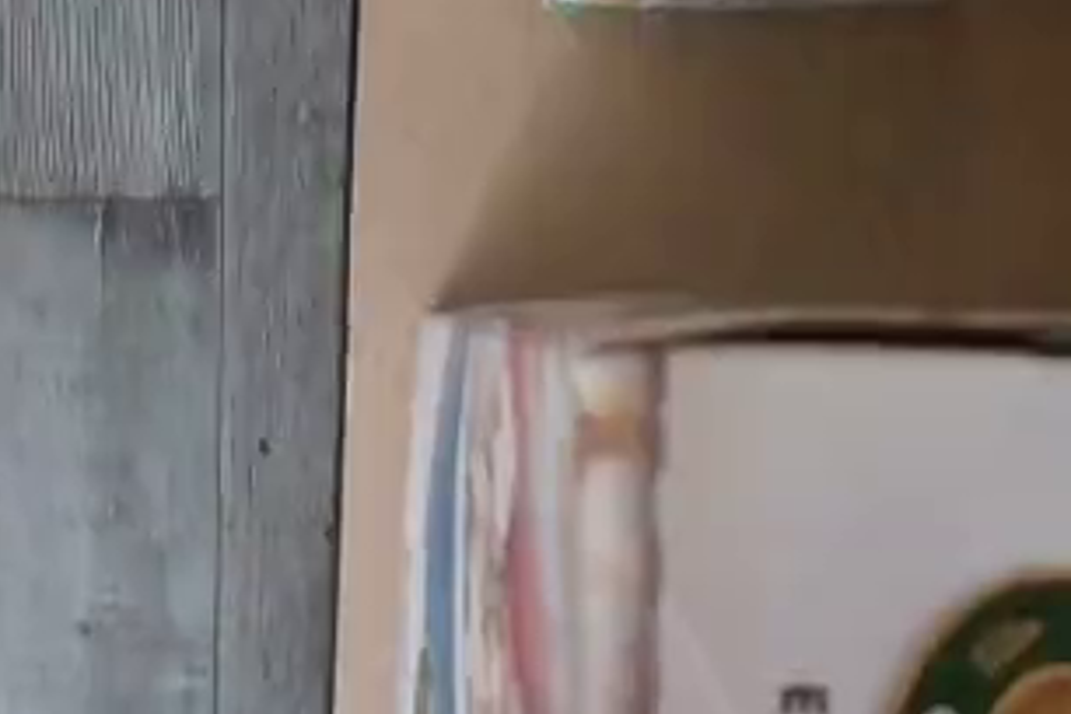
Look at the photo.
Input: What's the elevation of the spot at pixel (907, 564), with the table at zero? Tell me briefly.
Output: Relative to the table, the height of the spot at pixel (907, 564) is 20.7 cm.
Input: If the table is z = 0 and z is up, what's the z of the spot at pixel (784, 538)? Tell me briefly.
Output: The spot at pixel (784, 538) is 20.7 cm above the table.
